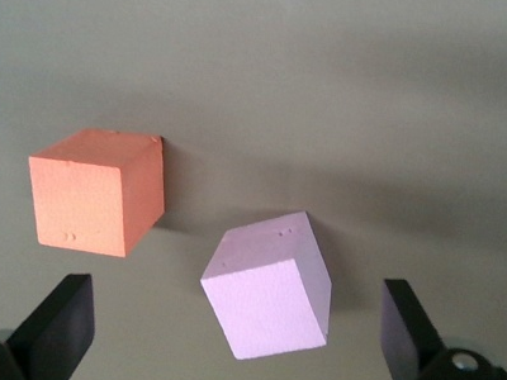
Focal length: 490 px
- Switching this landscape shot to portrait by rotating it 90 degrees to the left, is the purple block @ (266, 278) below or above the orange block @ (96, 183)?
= above
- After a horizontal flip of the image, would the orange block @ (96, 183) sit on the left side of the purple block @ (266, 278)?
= no
